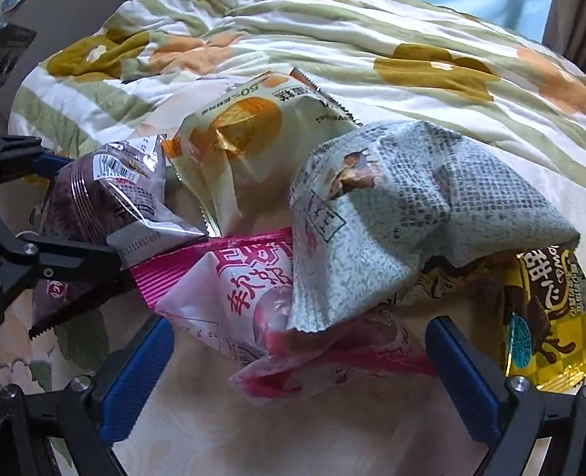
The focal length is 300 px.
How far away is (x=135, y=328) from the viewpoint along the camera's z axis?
0.16 metres

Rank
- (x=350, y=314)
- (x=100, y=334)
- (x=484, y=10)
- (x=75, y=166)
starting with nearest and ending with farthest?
(x=350, y=314)
(x=75, y=166)
(x=100, y=334)
(x=484, y=10)

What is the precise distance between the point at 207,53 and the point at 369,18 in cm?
42.9

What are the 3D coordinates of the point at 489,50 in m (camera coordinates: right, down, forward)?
(0.485, -0.463, 0.511)

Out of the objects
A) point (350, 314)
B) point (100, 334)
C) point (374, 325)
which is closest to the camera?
point (350, 314)

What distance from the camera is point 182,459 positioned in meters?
0.12

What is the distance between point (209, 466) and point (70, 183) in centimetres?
16.4

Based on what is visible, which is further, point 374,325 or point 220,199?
point 220,199

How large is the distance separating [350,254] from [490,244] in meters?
0.06

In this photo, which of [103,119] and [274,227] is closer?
[274,227]

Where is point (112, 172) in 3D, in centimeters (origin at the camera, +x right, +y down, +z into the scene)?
(-9.5, -3.4, 13.5)

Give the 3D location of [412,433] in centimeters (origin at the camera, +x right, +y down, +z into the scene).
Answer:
(5.8, 9.7, 11.6)

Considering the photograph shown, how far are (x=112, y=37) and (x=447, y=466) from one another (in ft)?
3.58

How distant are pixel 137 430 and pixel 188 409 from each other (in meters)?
0.04

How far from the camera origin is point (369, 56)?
0.56 metres

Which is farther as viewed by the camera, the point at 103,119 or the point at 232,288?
the point at 103,119

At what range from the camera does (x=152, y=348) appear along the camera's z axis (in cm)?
9.1

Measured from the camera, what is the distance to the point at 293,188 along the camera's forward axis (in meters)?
0.15

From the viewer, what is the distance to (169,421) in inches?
5.17

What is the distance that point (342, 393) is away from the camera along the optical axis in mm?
131

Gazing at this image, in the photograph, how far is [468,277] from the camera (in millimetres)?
106

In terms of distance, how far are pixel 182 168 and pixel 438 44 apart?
0.70m

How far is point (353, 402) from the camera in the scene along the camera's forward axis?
12.8 centimetres
